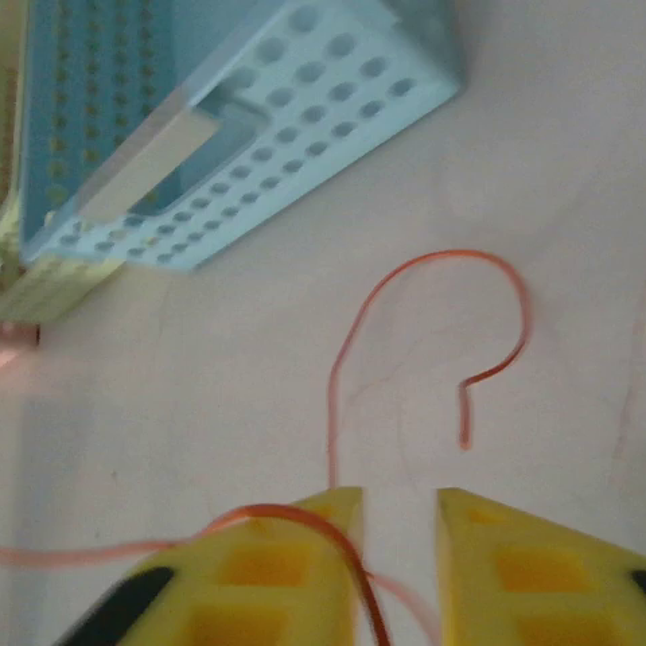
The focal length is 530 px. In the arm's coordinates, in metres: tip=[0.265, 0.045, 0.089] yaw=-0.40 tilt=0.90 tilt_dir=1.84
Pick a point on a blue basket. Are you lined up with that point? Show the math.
Blue basket: pixel (185, 117)
Spot straight below the gripper: (564, 480)
Gap right in the image: about -0.081 m
Gap up in the image: about 0.108 m
Image right, in the arm's axes = (cos(yaw), sin(yaw)) = (cos(-0.40), sin(-0.40)) = (0.921, -0.389)
Image up, in the arm's axes = (-sin(yaw), cos(yaw)) = (0.389, 0.921)
Move = gap right * image right + gap up * image up = -0.081 * (0.921, -0.389) + 0.108 * (0.389, 0.921) = (-0.033, 0.131) m
Target = tip + move = (0.265, 0.045) + (-0.033, 0.131) = (0.232, 0.176) m
Length of the move = sqrt((-0.033)^2 + 0.131^2) = 0.135 m
Lined up (within 0.02 m)? 0.135 >= 0.02, so no
